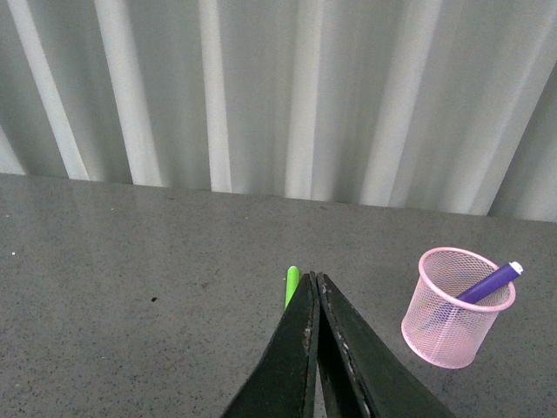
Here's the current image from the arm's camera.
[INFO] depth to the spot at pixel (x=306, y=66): 21 in
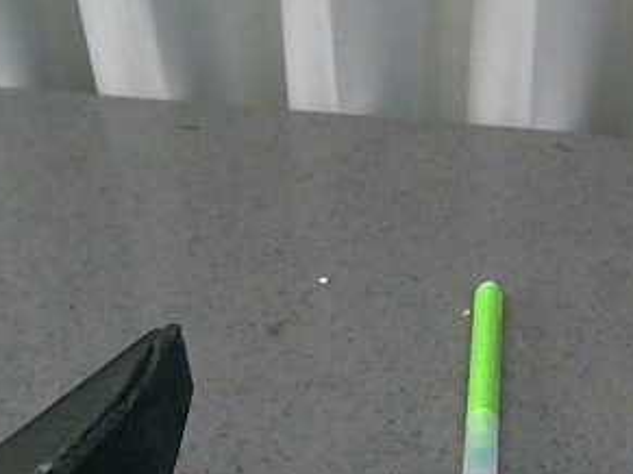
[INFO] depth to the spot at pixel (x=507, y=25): 24 in
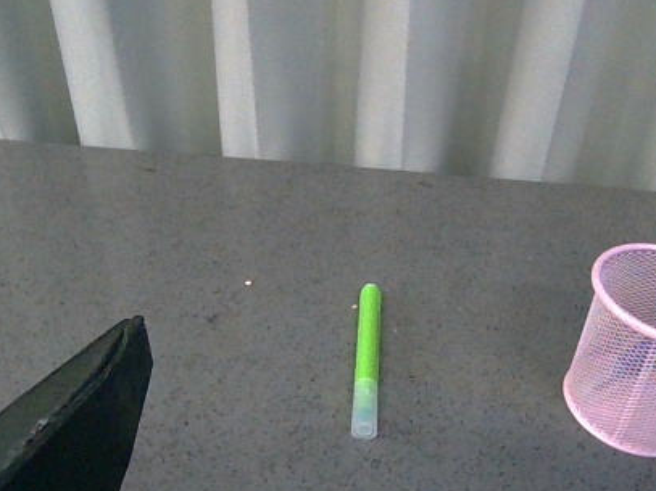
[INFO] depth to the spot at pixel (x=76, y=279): 20 in
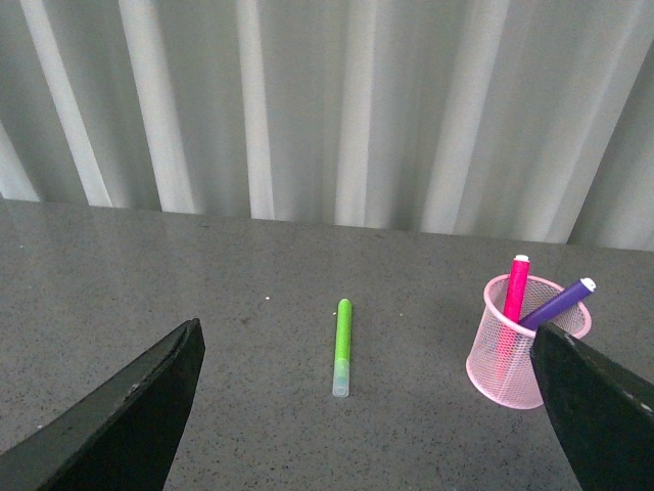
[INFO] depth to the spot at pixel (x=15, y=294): 20 in
